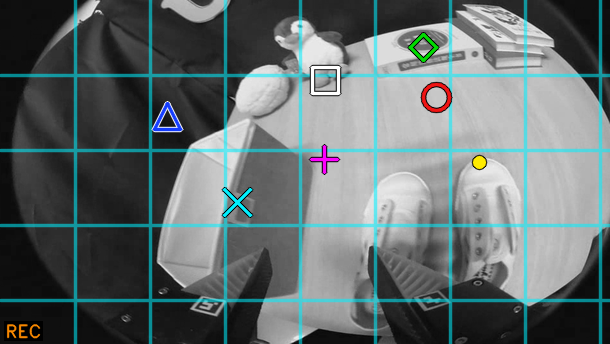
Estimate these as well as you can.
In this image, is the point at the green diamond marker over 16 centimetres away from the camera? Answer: Yes
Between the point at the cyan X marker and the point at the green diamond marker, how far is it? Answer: 49.1 centimetres
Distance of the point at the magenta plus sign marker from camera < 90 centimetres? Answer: Yes
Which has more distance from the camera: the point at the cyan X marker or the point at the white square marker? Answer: The point at the white square marker
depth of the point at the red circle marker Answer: 30.9 centimetres
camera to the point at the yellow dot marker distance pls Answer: 20.0 centimetres
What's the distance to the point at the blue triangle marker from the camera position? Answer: 87.9 centimetres
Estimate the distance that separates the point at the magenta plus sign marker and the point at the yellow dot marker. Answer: 26.7 centimetres
